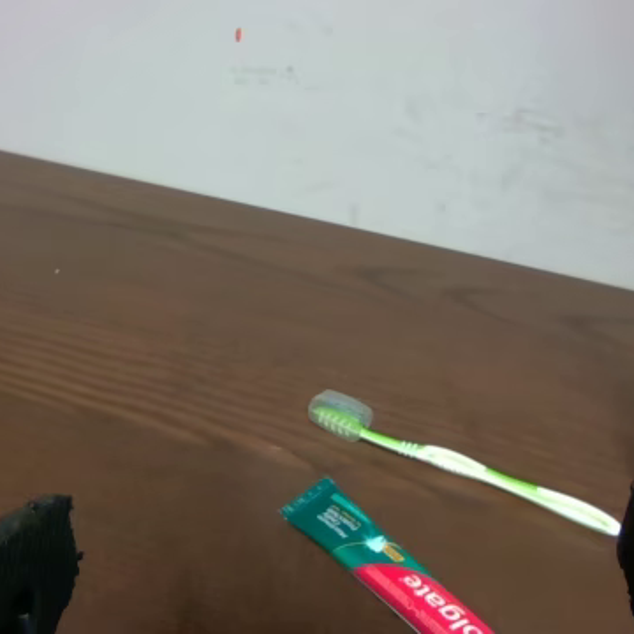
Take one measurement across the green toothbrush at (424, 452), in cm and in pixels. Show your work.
Physical size ≈ 18.6 cm
Edge pixels: (312, 402), (608, 535)
Size in pixels = √((608 − 312)² + (535 − 402)²) = 325 px
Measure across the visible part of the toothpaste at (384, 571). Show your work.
Physical size ≈ 2.2 cm
Edge pixels: (370, 587), (404, 551)
Size in pixels = √((404 − 370)² + (587 − 551)²) = 50 px
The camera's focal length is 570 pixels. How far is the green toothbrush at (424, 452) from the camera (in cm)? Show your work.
Depth = focal length × physical size / size in pixels = 570 × 18.6 / 325 = 32.6 cm
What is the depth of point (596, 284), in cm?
61.0
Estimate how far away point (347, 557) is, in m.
0.272
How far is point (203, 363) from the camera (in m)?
0.389
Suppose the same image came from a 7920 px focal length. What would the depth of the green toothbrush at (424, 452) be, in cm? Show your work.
Depth = focal length × physical size / size in pixels = 7920 × 18.6 / 325 = 453.3 cm
